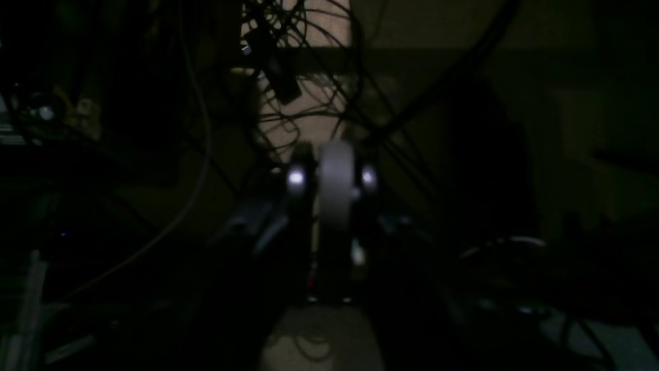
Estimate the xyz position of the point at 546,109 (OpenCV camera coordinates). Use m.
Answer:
(0.398, -0.139, 0.731)

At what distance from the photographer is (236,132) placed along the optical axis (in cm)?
80.9

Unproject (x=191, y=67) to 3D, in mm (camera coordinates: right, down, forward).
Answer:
(-288, -246, 827)

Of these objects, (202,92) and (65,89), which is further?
(202,92)

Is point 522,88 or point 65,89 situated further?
point 522,88

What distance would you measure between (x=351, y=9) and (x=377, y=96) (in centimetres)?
21.8

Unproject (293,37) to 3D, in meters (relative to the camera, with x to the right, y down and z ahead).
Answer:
(-0.079, -0.317, 0.853)

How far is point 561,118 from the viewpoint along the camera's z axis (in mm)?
723

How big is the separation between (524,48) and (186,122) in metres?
0.69

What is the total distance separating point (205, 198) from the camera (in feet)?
2.52

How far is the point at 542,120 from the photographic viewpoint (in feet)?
2.38

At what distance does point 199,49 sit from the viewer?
0.88 m

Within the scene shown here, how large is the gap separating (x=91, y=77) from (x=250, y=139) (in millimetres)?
297

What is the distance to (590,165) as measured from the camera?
0.69 m

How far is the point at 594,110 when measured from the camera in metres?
0.72

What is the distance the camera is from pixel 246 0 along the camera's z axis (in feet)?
2.85

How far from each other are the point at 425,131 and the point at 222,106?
1.370ft

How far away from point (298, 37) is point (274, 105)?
16.3 centimetres

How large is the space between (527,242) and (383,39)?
0.48m

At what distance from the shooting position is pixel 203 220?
0.76 meters
